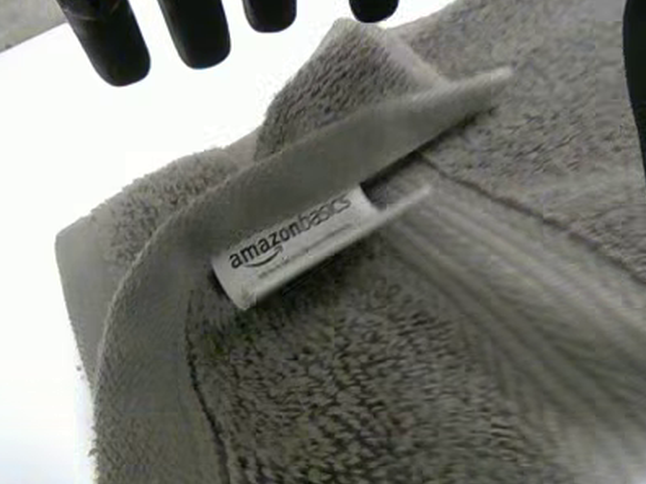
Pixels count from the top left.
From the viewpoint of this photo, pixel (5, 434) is 26 cm away.
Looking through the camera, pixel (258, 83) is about 39 cm away.
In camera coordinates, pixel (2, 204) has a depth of 37 cm.
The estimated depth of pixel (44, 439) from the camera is 25 cm.
